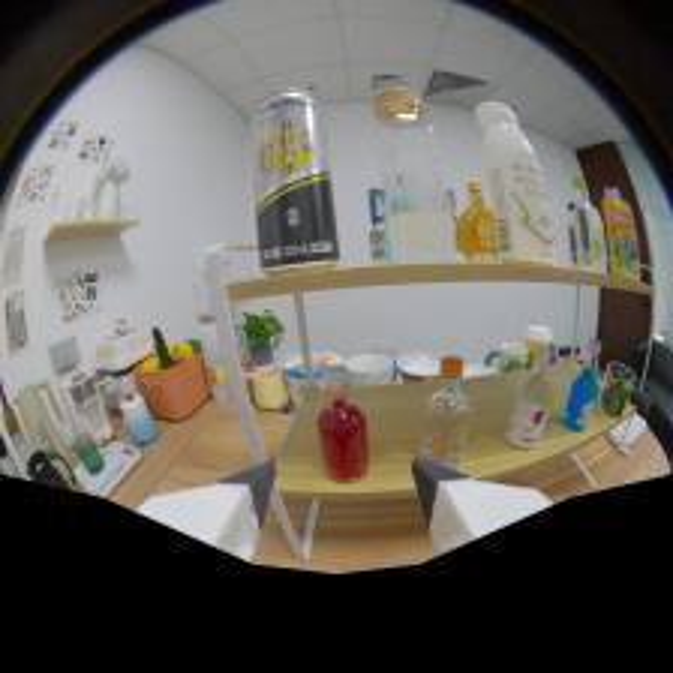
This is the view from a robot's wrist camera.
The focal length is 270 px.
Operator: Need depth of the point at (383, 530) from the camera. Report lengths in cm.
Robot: 27.9 centimeters
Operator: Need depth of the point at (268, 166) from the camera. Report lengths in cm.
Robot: 13.5 centimeters
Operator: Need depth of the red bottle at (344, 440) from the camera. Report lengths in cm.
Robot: 18.2 centimeters
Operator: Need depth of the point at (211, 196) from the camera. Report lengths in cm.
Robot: 131.9 centimeters
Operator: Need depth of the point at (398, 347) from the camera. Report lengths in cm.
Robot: 205.2 centimeters
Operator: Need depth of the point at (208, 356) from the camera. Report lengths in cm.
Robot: 63.6 centimeters
